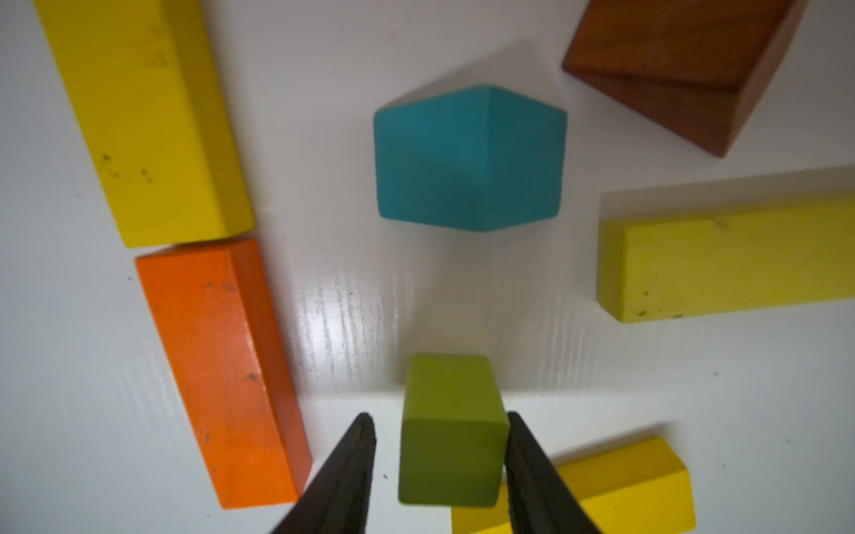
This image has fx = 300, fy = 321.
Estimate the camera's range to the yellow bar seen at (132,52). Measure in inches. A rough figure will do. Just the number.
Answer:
3
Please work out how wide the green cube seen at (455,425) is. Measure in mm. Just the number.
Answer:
29
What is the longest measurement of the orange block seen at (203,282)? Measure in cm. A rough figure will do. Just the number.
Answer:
9
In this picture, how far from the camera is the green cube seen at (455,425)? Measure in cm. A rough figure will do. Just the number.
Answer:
8
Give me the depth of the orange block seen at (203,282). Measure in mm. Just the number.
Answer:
90
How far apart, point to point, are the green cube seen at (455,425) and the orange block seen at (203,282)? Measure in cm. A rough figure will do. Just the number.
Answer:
8
